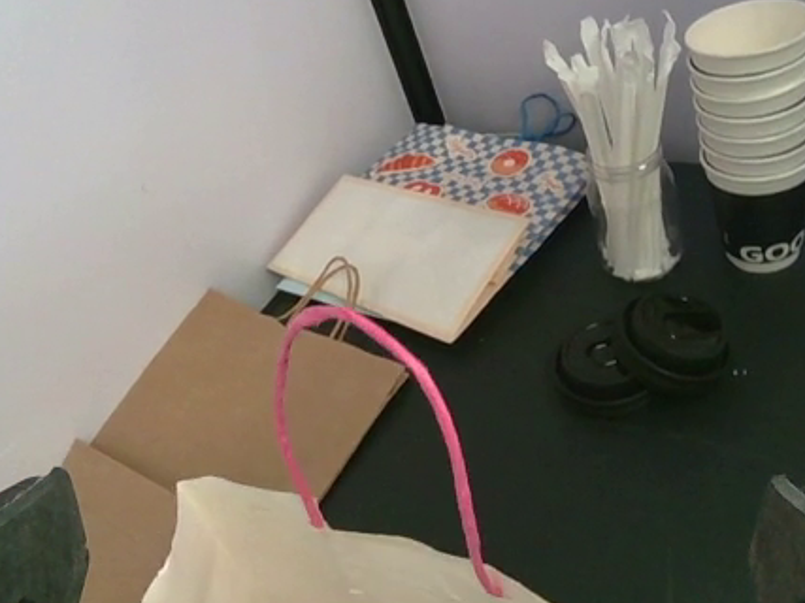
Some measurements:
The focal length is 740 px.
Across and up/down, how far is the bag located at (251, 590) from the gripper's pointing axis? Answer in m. left by 0.064, then down by 0.158
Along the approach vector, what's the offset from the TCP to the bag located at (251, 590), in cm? 12.4
